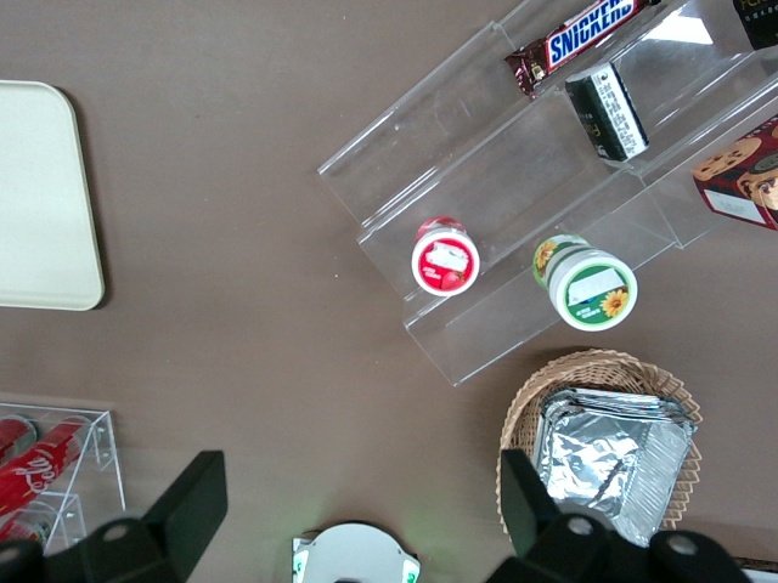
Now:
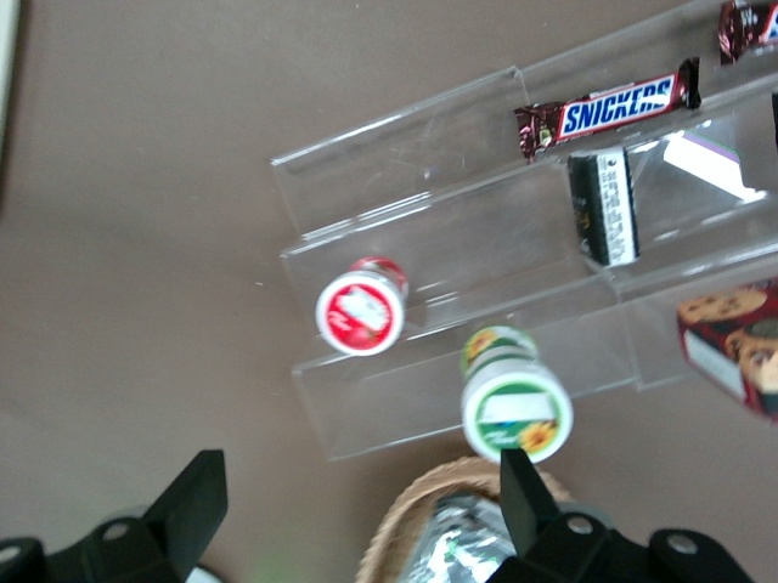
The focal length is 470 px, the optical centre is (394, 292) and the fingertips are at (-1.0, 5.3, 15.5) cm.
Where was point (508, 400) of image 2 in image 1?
[585, 282]
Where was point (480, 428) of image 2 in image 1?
[571, 310]
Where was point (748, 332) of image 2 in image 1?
[752, 172]
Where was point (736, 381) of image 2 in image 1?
[754, 212]
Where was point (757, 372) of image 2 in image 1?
[767, 197]
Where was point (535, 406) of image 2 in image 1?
[606, 280]
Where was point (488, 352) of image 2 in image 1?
[554, 257]
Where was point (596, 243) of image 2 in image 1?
[610, 145]
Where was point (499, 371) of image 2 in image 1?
[569, 265]
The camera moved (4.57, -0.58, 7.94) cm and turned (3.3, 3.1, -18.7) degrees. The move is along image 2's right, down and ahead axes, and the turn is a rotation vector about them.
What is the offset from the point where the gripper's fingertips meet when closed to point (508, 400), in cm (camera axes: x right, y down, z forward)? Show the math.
Match in image 1: (585, 282)
Lens distortion: small
Without the rotation = (585, 282) rotated by (-3.3, -3.1, 18.7) degrees = (546, 365)
Parallax in x = 546 − 508 = 38 px
Pixels from centre = 546 − 394 = 152 px
Depth = (focal length × move right − pixels from centre × move ahead) ÷ parallax = (470 × 4.57 − 152 × 7.94) ÷ 38 = (2147.9 − 1206.88) ÷ 38 = 941.02 ÷ 38 = 24.8 cm
Right of the camera = (x − centre x) × depth ÷ focal length = (508 − 394) × 24.8 ÷ 470 = 6.0 cm
Down from the camera = (y − centre y) × depth ÷ focal length = (400 − 292) × 24.8 ÷ 470 = 5.7 cm
Offset = (right, down, depth) − fingertips = (6.0, 5.7, 24.8) − (-1.0, 5.3, 15.5) = (7.0, 0.4, 9.3) cm
Would the fingertips close on that exact spot? no
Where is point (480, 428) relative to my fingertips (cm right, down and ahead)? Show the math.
Match in image 1: (571, 310)
Lens distortion: small
Without the rotation = (571, 310) rotated by (-3.3, -3.1, 18.7) degrees = (525, 387)
Parallax in x = 525 − 480 = 45 px
Pixels from centre = 525 − 394 = 131 px
Depth = (focal length × move right − pixels from centre × move ahead) ÷ parallax = (470 × 4.57 − 131 × 7.94) ÷ 45 = (2147.9 − 1040.14) ÷ 45 = 1107.76 ÷ 45 = 24.6 cm
Right of the camera = (x − centre x) × depth ÷ focal length = (480 − 394) × 24.6 ÷ 470 = 4.5 cm
Down from the camera = (y − centre y) × depth ÷ focal length = (428 − 292) × 24.6 ÷ 470 = 7.1 cm
Offset = (right, down, depth) − fingertips = (4.5, 7.1, 24.6) − (-1.0, 5.3, 15.5) = (5.5, 1.8, 9.1) cm
Would the fingertips close on that exact spot? no
